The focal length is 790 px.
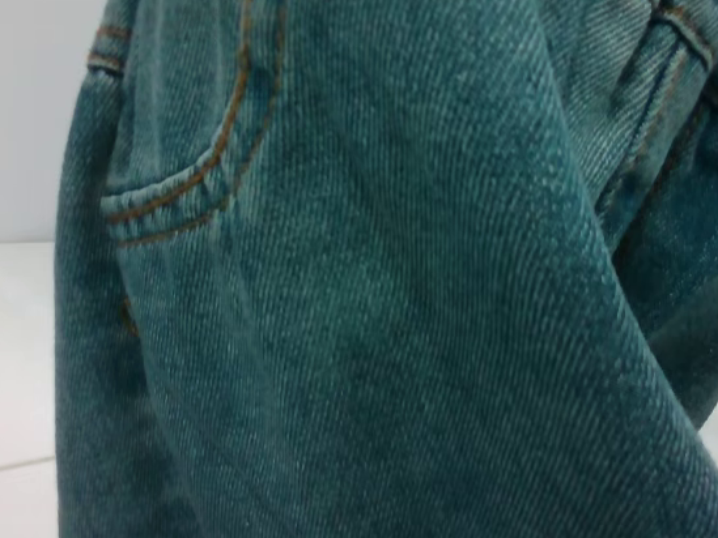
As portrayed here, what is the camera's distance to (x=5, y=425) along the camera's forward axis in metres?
0.442

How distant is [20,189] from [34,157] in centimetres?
4.2

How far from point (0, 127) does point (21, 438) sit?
0.584m

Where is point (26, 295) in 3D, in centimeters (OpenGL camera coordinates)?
(-30.4, -2.5, -72.7)

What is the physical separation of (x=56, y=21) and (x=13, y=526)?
73.3 cm

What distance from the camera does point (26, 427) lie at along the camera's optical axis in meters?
0.443

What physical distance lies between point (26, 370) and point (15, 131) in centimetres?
47.7

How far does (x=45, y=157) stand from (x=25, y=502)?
66.9cm

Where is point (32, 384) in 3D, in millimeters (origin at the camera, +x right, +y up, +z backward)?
(-209, -74, -507)

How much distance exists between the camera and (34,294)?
0.735 metres

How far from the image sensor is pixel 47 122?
0.940 metres

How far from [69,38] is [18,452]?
66.2 cm

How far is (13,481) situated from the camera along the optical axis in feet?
1.247

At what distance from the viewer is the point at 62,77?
0.941 metres

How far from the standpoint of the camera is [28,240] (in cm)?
95.4

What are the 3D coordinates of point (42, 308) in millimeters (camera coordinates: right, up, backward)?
(-274, -35, -687)

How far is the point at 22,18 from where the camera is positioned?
0.897 m

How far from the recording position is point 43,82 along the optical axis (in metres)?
0.928
